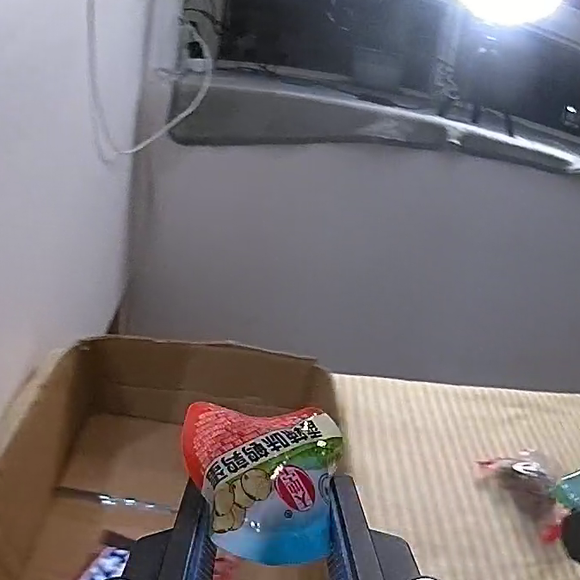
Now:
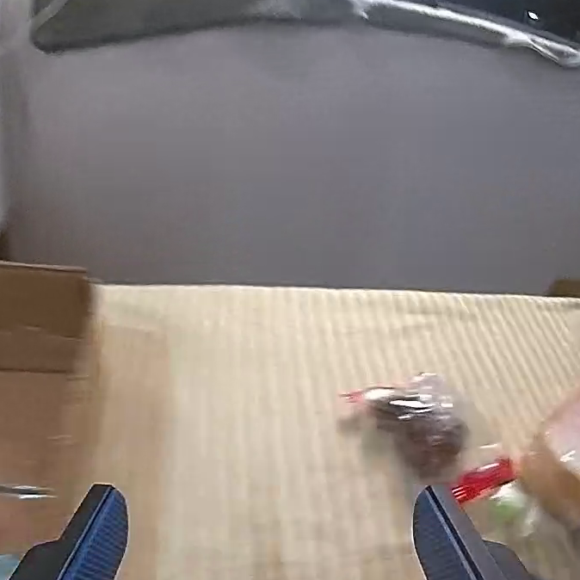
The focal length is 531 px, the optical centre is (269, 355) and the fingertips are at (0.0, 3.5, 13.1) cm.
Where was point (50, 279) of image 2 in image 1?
[282, 362]
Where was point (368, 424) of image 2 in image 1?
[494, 484]
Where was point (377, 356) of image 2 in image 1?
[493, 437]
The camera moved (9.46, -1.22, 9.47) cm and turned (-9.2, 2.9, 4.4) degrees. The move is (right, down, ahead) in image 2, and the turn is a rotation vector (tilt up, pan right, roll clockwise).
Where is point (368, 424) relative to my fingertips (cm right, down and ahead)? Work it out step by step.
In image 1: (494, 484)
Lens distortion: too large to triangulate
Depth by eye: about 26.6 cm
Right of the camera = (x - centre x) * depth / focal length = (368 - 269) * 26.6 / 531 = 5.0 cm
Down from the camera = (y - centre y) * depth / focal length = (424 - 355) * 26.6 / 531 = 3.5 cm
From the fingertips = (right, down, depth) - fingertips = (5.0, 3.5, 26.6) - (0.0, 3.5, 13.1) = (5.0, 0.0, 13.5) cm
If I closed now, would that point be between the fingertips? no
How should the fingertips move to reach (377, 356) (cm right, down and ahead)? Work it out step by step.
In image 1: (493, 437)
Lens distortion: too large to triangulate
Depth by eye: about 30.7 cm
Right of the camera = (x - centre x) * depth / focal length = (377 - 269) * 30.7 / 531 = 6.2 cm
Down from the camera = (y - centre y) * depth / focal length = (356 - 355) * 30.7 / 531 = 0.1 cm
From the fingertips = (right, down, depth) - fingertips = (6.2, 0.1, 30.7) - (0.0, 3.5, 13.1) = (6.2, -3.4, 17.6) cm
If I closed now, would that point be between the fingertips? no
